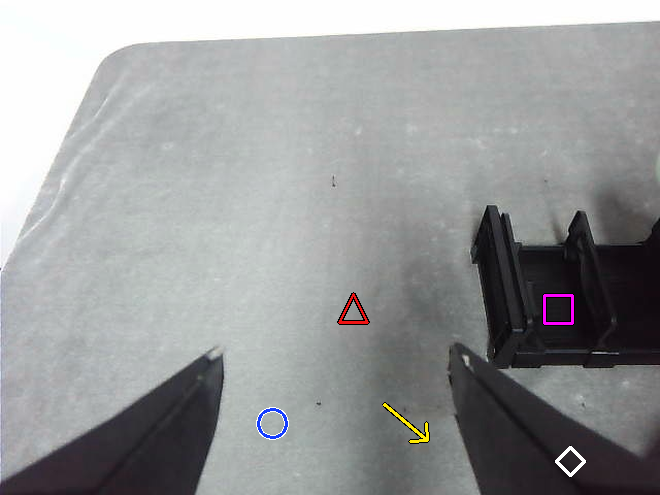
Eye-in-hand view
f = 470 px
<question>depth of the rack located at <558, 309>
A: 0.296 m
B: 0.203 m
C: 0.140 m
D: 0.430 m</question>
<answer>D</answer>
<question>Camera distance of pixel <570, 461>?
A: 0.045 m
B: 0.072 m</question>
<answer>B</answer>
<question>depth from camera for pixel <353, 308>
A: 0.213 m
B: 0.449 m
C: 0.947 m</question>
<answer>B</answer>
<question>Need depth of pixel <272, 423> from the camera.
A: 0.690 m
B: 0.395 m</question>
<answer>B</answer>
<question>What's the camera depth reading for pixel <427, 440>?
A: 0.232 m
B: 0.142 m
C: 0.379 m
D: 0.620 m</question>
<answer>C</answer>
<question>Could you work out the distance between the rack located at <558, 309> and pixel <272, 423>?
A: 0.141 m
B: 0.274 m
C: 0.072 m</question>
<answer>B</answer>
